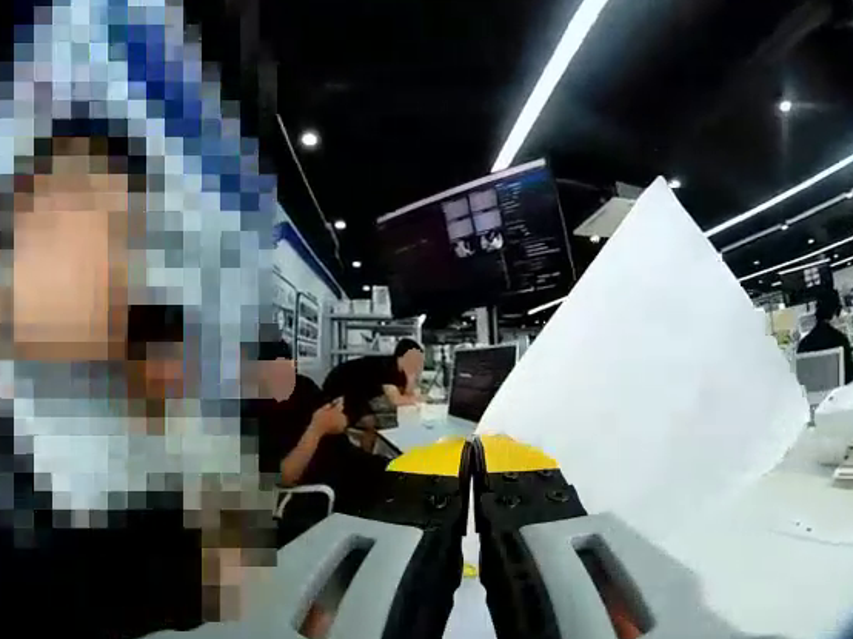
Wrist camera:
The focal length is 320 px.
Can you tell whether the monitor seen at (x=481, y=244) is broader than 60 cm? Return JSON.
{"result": false}
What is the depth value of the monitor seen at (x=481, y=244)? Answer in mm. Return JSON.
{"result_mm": 874}
